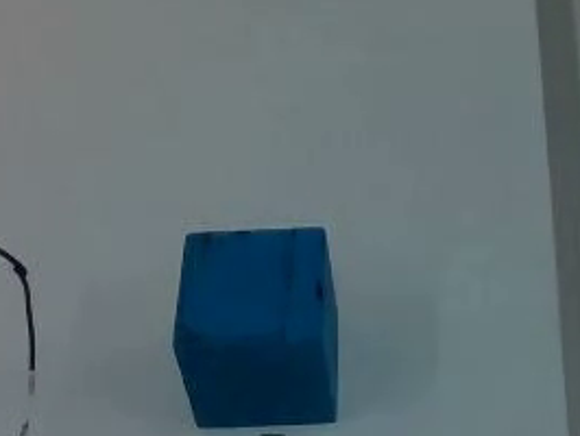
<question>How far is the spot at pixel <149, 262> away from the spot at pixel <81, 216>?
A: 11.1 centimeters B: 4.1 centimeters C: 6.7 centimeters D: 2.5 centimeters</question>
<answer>B</answer>
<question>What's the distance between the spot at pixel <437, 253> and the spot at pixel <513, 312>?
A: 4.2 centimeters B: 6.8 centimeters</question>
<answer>A</answer>
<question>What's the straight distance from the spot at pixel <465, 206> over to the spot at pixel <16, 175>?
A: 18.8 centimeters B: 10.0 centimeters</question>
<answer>A</answer>
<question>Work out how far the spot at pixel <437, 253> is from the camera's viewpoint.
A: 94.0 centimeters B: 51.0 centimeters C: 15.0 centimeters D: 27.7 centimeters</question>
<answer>B</answer>
